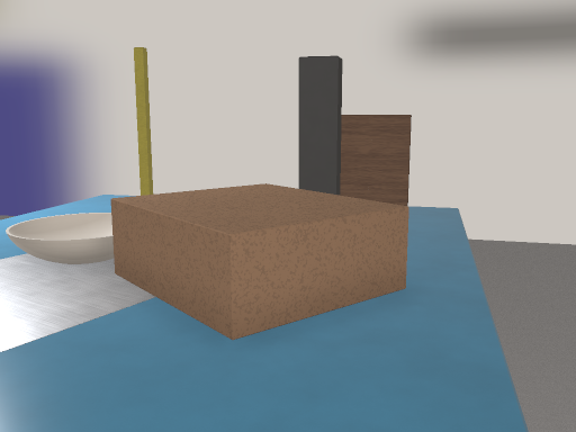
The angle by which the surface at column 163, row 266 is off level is 90°.
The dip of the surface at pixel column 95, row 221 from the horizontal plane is 57°.
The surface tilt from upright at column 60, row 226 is 38°.
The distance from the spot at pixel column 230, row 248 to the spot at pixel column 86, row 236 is 38 cm.
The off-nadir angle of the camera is 80°.
